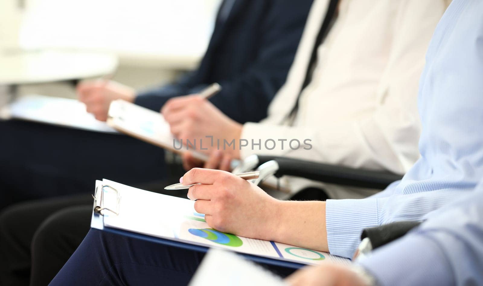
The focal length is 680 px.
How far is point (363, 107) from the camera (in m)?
1.192
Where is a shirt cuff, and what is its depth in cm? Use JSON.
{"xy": [349, 223], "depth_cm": 84.9}
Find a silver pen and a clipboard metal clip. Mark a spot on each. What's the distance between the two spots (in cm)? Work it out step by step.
Silver pen: at (240, 175), depth ≈ 88.2 cm
Clipboard metal clip: at (102, 199), depth ≈ 80.6 cm
Offset in the image plane ≈ 16.5 cm
Depth offset = 88.2 - 80.6 = 7.6 cm
Straight-line distance = sqrt(offset in the image plane^2 + depth offset^2) = sqrt(16.5^2 + 7.6^2) = 18.2 cm
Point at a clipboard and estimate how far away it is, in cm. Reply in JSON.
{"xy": [187, 226], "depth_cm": 83.2}
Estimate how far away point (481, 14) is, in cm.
82.4
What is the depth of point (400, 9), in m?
1.151
